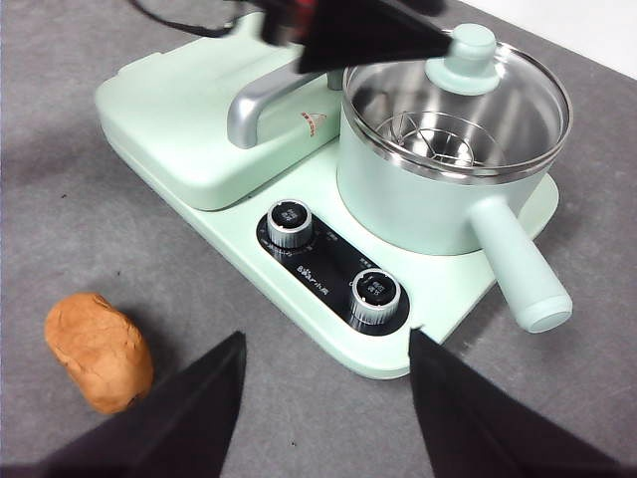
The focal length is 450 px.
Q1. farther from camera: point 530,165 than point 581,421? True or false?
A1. False.

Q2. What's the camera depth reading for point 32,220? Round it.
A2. 41 cm.

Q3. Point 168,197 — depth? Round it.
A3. 37 cm.

